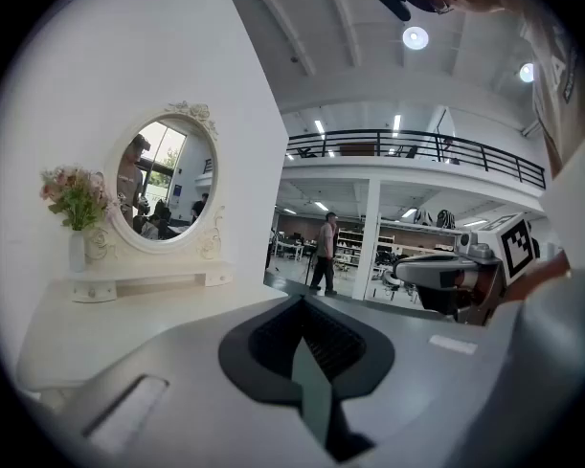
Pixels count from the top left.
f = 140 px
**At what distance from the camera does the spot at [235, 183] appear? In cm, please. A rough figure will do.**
About 83 centimetres

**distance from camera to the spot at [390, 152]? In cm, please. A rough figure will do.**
About 253 centimetres

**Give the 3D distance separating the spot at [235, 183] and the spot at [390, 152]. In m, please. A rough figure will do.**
About 3.37 metres

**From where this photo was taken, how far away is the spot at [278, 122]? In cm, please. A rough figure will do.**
About 110 centimetres

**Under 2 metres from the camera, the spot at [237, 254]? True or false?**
True

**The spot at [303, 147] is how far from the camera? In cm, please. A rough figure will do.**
About 339 centimetres

